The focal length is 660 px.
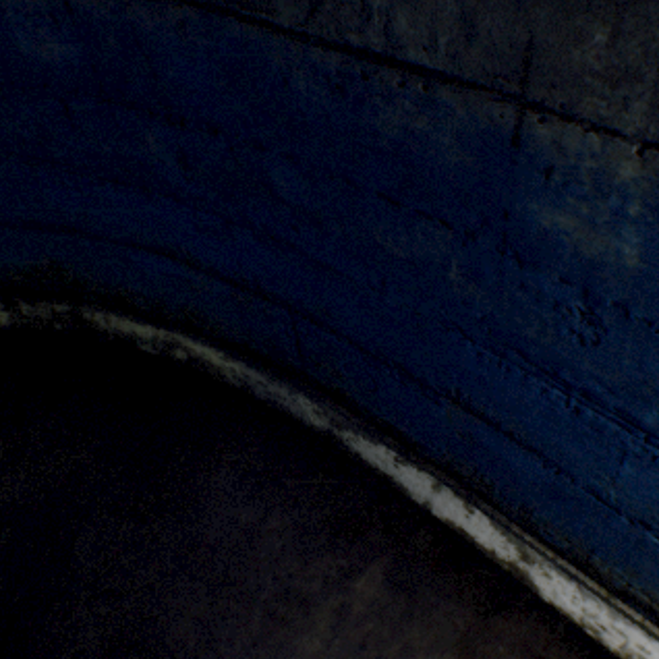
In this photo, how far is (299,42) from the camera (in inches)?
55.9

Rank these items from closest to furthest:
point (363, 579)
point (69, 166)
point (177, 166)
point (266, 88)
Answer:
1. point (266, 88)
2. point (177, 166)
3. point (363, 579)
4. point (69, 166)

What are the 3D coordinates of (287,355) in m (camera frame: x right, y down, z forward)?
(-0.17, 0.11, 2.52)

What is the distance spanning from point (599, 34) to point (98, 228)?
2064 millimetres

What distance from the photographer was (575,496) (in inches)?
69.5

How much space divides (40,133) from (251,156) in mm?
950

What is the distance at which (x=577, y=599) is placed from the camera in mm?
2018

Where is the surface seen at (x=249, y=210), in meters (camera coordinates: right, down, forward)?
(-0.24, -0.35, 2.00)

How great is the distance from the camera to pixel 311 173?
168 cm

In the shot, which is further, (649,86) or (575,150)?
(575,150)

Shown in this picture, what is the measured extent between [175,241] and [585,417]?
5.02 feet

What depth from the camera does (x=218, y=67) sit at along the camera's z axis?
166 cm

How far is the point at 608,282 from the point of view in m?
1.24

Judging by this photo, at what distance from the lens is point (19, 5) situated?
1909 millimetres

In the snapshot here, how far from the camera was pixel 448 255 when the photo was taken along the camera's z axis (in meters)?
1.53

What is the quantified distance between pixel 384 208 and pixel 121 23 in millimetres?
853

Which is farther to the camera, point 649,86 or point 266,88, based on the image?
point 266,88

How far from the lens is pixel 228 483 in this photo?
253 centimetres

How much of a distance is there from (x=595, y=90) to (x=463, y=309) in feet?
2.17

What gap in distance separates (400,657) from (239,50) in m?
1.80

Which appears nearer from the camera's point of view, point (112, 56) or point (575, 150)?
point (575, 150)

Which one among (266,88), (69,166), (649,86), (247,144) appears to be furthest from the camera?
(69,166)

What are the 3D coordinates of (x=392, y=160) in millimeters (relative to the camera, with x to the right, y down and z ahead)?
(133, -356, 1454)
